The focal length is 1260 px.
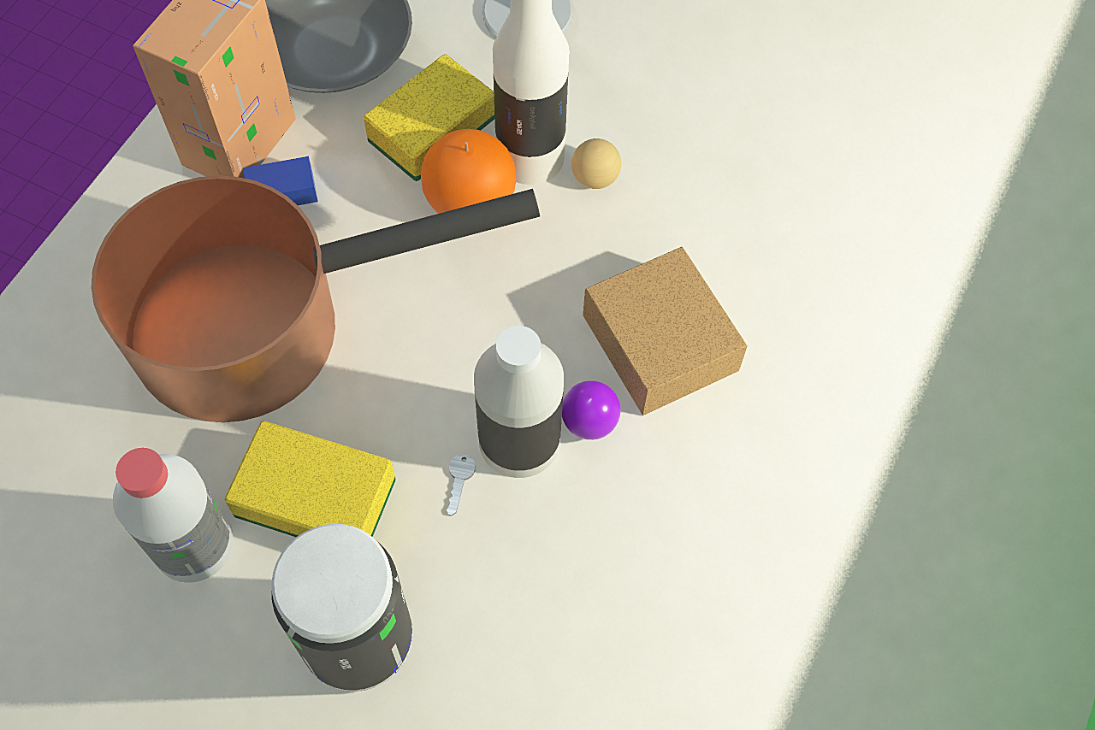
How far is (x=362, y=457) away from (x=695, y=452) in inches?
10.10

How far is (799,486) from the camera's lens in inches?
38.19

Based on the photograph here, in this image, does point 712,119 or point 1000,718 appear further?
point 712,119

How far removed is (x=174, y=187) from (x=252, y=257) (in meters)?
0.101

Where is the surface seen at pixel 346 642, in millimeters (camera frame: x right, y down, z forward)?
(-125, 173, 786)

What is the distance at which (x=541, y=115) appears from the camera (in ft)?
3.317

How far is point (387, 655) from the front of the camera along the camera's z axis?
2.779ft

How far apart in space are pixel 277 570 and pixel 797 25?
0.718 metres

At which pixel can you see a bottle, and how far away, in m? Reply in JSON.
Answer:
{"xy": [518, 403], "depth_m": 0.865}

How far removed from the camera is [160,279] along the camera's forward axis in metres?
1.040

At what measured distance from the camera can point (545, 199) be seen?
3.566 ft

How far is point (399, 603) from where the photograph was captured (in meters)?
0.818

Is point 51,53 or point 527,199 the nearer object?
point 527,199

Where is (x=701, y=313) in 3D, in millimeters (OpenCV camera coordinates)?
(121, -41, 986)

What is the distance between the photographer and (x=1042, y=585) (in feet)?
3.076

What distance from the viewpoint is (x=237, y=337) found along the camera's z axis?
1017 mm

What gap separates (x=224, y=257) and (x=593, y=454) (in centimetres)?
35.1

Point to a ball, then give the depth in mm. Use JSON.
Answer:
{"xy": [590, 410], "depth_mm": 949}

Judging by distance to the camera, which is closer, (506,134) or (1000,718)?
(1000,718)
